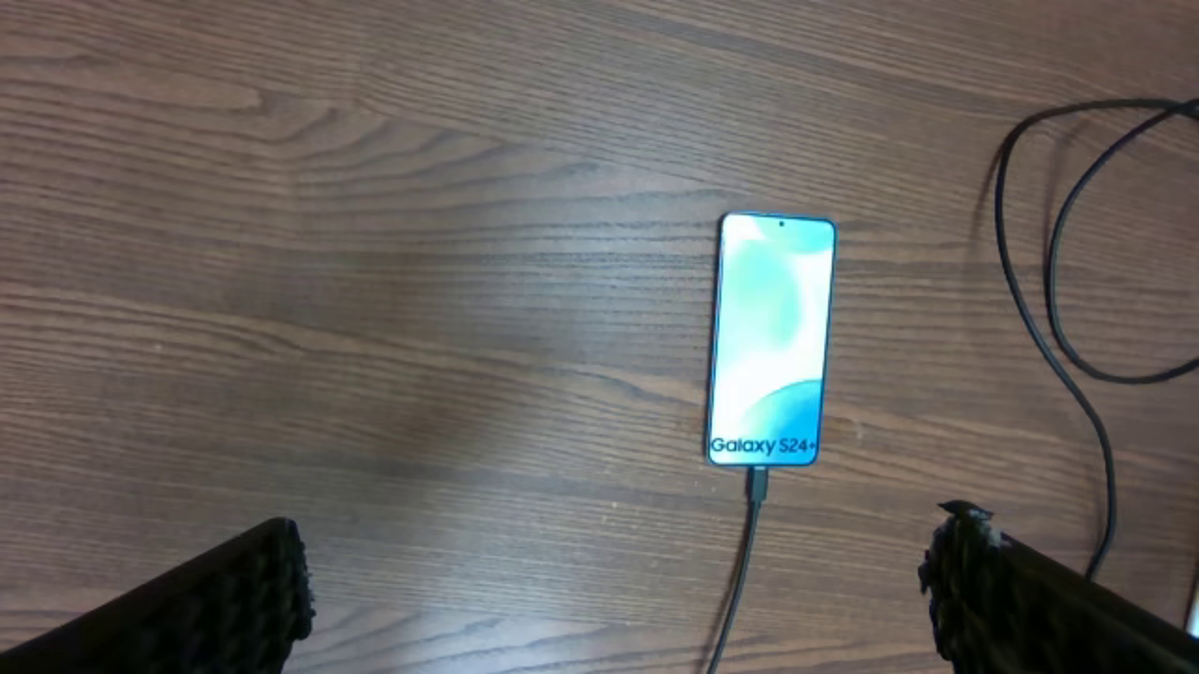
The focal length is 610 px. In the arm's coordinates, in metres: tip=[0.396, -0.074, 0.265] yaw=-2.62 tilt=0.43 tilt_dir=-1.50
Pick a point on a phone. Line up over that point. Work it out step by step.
Phone: pixel (769, 337)
Where the gripper would land: (510, 361)
Gap right in the picture ≈ 0.158 m
Gap up in the picture ≈ 0.014 m
Picture right, in the arm's axes = (cos(yaw), sin(yaw)) = (cos(-2.62), sin(-2.62)) = (-0.867, -0.498)
Picture up, in the arm's axes = (-sin(yaw), cos(yaw)) = (0.498, -0.867)
Move = gap right * picture right + gap up * picture up = 0.158 * (-0.867, -0.498) + 0.014 * (0.498, -0.867) = (-0.130, -0.091) m
Target = tip + move = (0.396, -0.074) + (-0.130, -0.091) = (0.266, -0.165) m
Length of the move = sqrt((-0.130)^2 + (-0.091)^2) = 0.159 m
Lined up already (within 0.02 m)? 0.159 >= 0.02, so no
